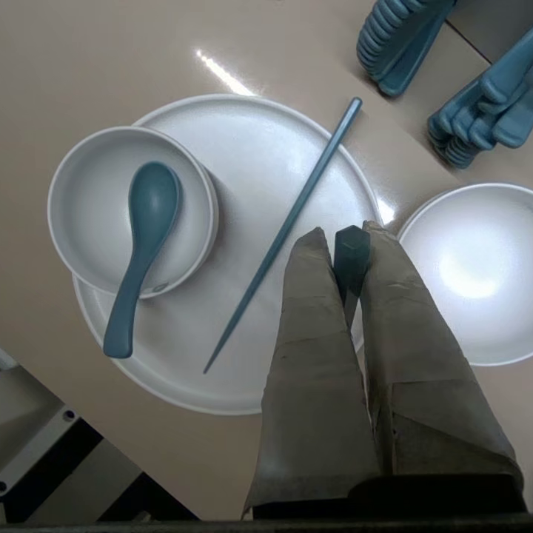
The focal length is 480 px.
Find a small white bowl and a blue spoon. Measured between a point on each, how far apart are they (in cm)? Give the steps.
Small white bowl: pixel (86, 199), depth ≈ 35.0 cm
Blue spoon: pixel (138, 251), depth ≈ 35.0 cm
Difference across the image ≈ 5.4 cm
Depth difference = 35.0 - 35.0 = 0.0 cm
Total distance = √(difference across the image² + depth difference²) = √(5.4² + 0.0²) = 5.4 cm
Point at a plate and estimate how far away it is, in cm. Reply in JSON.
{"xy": [279, 147], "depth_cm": 36.3}
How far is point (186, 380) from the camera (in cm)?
39.1
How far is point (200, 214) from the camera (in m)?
0.350
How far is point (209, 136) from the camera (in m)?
0.366
